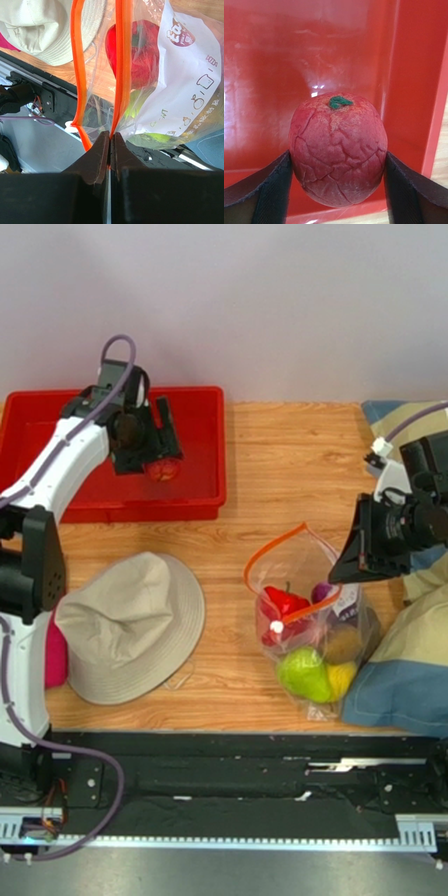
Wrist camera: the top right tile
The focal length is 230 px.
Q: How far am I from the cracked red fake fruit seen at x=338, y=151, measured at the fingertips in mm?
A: 33 mm
